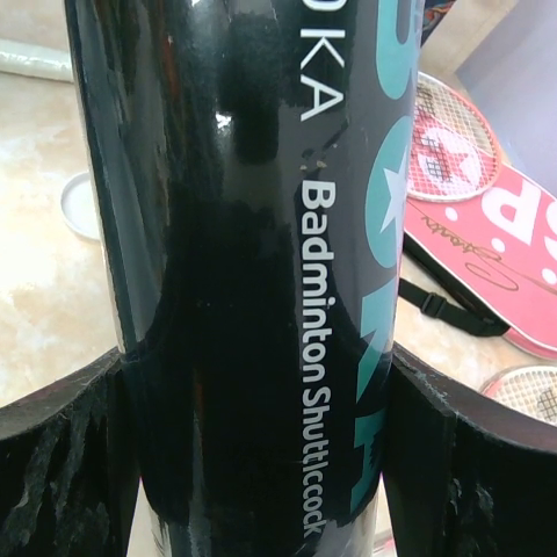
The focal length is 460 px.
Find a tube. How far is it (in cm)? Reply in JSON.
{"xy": [248, 122], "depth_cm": 6.9}
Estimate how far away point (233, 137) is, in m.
0.07
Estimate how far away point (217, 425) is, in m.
0.09
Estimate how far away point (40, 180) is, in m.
0.37
